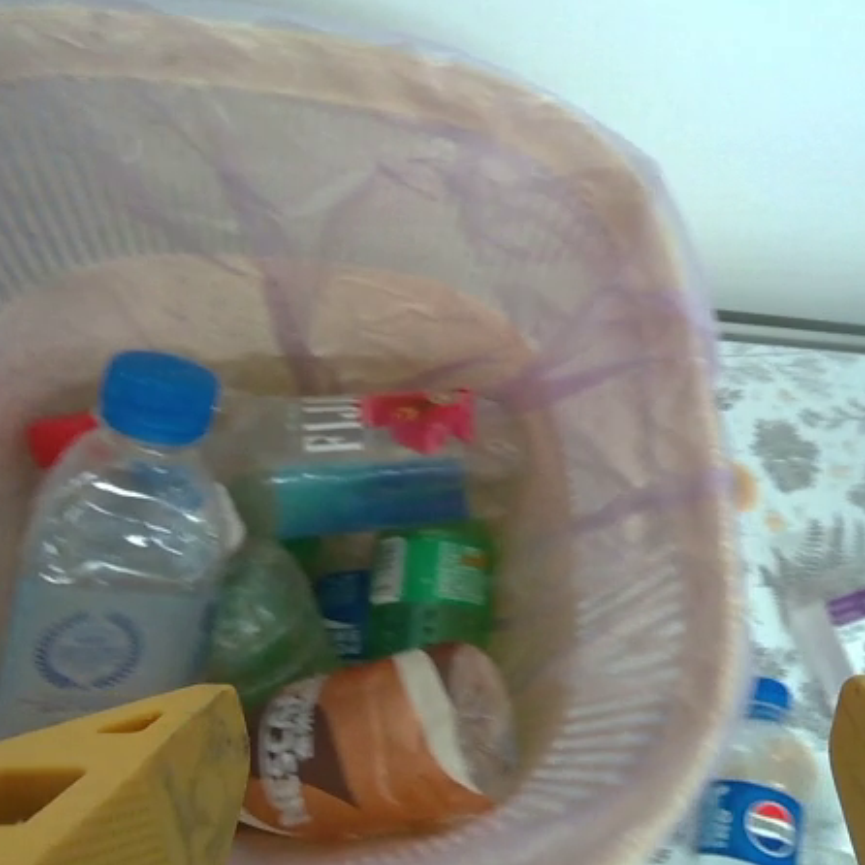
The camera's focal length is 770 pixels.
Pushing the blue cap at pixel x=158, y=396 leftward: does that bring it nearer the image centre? no
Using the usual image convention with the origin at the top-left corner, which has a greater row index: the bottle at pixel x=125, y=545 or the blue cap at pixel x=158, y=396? the bottle
